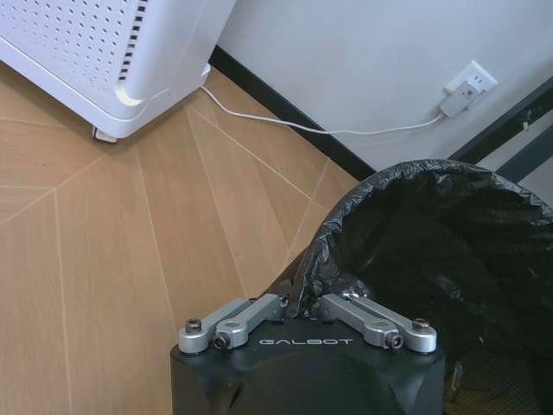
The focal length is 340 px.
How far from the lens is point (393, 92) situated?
88.4cm

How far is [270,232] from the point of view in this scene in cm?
73.6

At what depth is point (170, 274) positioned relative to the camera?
1.832ft

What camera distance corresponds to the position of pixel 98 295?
48.1 centimetres

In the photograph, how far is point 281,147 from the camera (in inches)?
37.09

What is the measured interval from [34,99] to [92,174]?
7.11 inches

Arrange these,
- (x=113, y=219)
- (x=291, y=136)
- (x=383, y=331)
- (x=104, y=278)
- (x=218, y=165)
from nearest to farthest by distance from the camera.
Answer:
(x=383, y=331), (x=104, y=278), (x=113, y=219), (x=218, y=165), (x=291, y=136)

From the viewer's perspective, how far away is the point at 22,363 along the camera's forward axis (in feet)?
1.296

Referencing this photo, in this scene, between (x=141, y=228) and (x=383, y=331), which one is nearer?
(x=383, y=331)

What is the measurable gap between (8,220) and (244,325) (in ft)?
1.601

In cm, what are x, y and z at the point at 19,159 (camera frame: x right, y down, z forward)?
(-40.7, -8.3, 53.0)

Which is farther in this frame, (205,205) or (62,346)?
(205,205)

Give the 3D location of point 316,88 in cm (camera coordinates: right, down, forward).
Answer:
(10.6, -34.3, 94.2)

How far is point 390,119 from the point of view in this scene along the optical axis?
92.8 centimetres

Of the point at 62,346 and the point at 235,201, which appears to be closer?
the point at 62,346

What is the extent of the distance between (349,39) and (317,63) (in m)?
0.100

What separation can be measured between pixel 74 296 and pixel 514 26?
3.214 ft

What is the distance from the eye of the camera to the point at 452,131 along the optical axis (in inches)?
35.19

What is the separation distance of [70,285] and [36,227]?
0.334 feet

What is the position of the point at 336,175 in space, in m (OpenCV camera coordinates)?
(0.173, -0.111, 1.016)

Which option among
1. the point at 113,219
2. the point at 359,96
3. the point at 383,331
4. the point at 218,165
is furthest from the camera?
the point at 359,96

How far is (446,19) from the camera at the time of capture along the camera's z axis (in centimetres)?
75.9

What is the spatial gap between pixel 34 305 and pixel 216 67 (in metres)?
0.786
